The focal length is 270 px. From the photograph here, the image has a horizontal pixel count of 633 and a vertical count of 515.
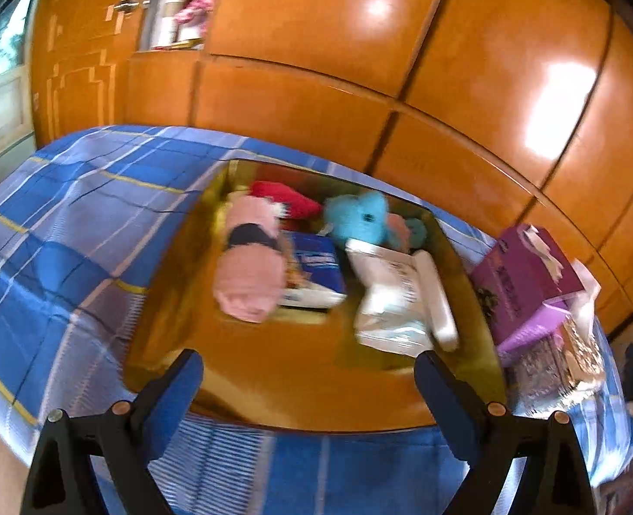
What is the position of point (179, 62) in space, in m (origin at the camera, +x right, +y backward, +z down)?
(-0.275, -0.383, -0.409)

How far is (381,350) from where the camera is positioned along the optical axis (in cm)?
20.2

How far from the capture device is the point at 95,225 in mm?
217

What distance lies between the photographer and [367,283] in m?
0.24

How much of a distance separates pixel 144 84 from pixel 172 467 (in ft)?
2.23

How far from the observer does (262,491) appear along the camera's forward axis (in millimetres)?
113

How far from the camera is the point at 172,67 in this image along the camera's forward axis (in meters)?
0.39

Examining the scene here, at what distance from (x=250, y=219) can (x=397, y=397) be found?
20.1 cm

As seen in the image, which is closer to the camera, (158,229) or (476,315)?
(476,315)

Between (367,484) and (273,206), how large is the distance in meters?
0.28

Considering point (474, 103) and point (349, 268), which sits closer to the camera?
point (349, 268)

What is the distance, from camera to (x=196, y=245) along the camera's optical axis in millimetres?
230

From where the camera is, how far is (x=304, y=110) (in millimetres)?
445

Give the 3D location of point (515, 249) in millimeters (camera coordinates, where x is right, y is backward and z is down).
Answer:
(192, -204, -11)

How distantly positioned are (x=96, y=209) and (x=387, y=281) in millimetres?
338

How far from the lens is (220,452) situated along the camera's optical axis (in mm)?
127

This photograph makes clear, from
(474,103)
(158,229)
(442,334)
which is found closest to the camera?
(442,334)

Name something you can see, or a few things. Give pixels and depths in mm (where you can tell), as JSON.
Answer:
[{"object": "purple tissue box", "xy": [523, 275], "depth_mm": 187}, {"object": "white packet", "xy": [391, 302], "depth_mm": 226}, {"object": "red plush", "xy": [284, 194], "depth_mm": 295}, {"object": "blue tissue pack", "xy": [317, 266], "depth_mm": 231}, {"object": "pink rolled towel", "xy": [247, 270], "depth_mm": 190}, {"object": "whole bed", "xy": [72, 231]}]
